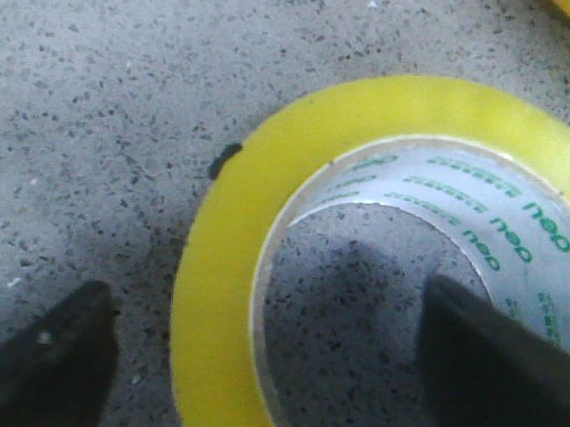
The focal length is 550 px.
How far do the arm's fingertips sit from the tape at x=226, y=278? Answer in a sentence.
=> Measured at the fingertips, my distance to the tape at x=226, y=278 is 20 millimeters.
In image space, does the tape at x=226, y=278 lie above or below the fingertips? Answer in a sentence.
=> The tape at x=226, y=278 appears above the fingertips in the picture.
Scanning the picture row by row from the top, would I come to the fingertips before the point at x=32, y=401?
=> Yes.
